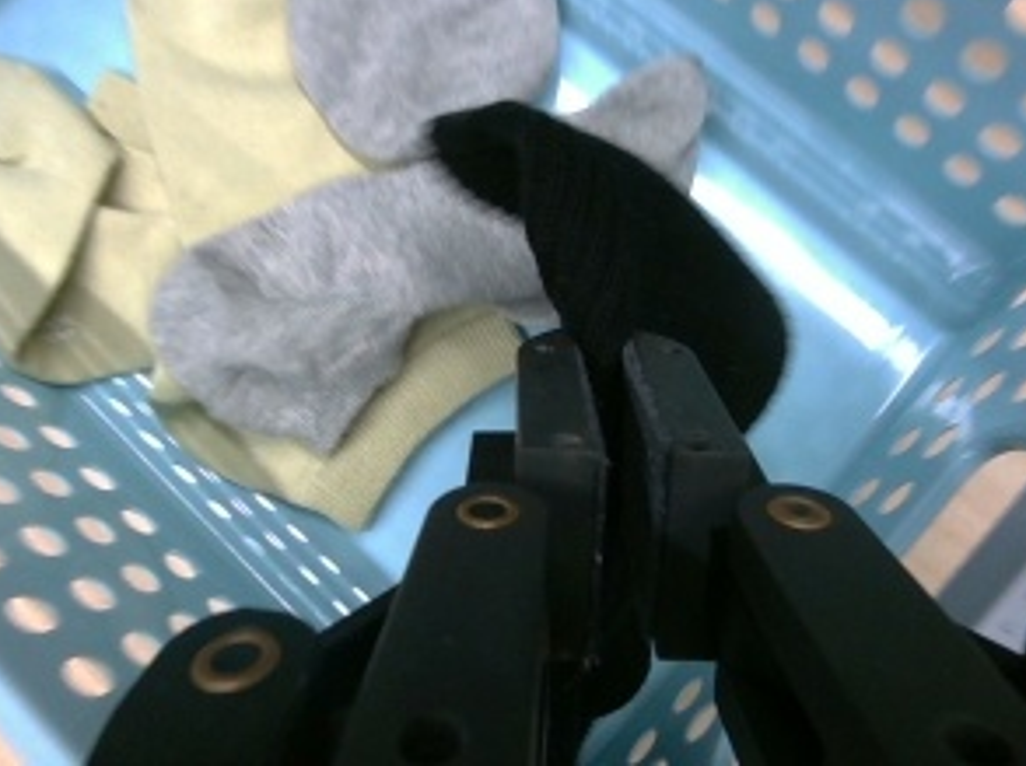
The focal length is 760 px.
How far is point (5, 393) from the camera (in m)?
0.182
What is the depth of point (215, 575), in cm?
18.6
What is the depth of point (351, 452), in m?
0.191
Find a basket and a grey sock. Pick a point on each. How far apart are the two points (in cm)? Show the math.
Basket: pixel (989, 169), depth ≈ 17.1 cm
Grey sock: pixel (425, 1), depth ≈ 20.6 cm
Offset in the image plane ≈ 14.3 cm
Depth offset = 20.6 - 17.1 = 3.5 cm
Straight-line distance = sqrt(offset in the image plane^2 + depth offset^2) = sqrt(14.3^2 + 3.5^2) = 14.7 cm
